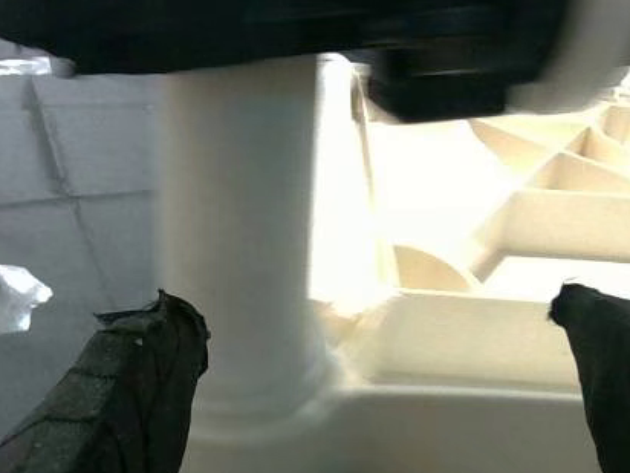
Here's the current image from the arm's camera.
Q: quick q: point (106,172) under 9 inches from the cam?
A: nope
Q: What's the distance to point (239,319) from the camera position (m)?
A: 0.150 metres
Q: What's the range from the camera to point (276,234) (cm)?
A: 14.4 centimetres
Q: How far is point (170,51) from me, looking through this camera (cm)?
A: 10.4 centimetres
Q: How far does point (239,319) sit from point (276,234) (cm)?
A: 2.3 centimetres
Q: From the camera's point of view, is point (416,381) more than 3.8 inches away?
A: yep
